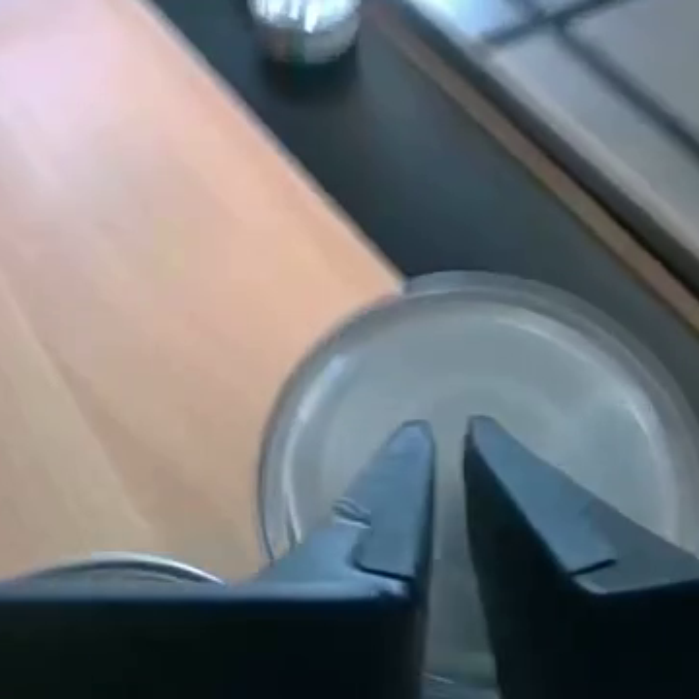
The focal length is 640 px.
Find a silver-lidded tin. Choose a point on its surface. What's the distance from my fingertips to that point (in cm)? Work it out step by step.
Where the fingertips would meet: at (461, 458), depth ≈ 10.9 cm
Silver-lidded tin: at (296, 39), depth ≈ 47.7 cm
Ahead = object depth - fingertip depth = 47.7 - 10.9 = 36.8 cm
Right of the fingertips ≈ -8.9 cm
Down from the fingertips ≈ -25.4 cm
Distance = √(ahead² + right² + down²) = √(36.8² + (-8.9)² + (-25.4)²) = 45.6 cm
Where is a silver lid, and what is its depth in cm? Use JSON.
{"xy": [486, 346], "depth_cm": 13.4}
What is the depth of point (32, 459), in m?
0.183
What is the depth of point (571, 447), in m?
0.127
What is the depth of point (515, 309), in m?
0.135
